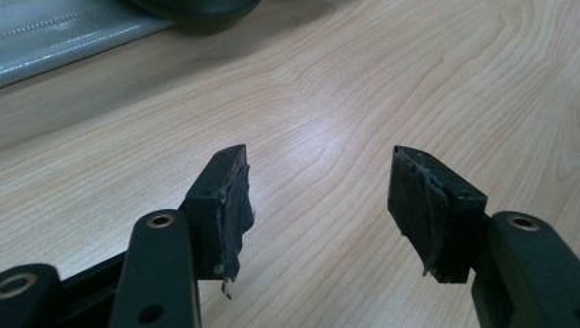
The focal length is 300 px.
Comparing how far pixel (271,189) and pixel (489,85) are from the camera, the nearer is pixel (271,189).
Of pixel (432,40) and pixel (300,153), the more remote from the camera is pixel (432,40).
In terms of distance to the camera, between pixel (370,146) and pixel (465,90) the larger belongs to pixel (465,90).
The z-distance from the camera to pixel (15,67) is 14.3 cm.
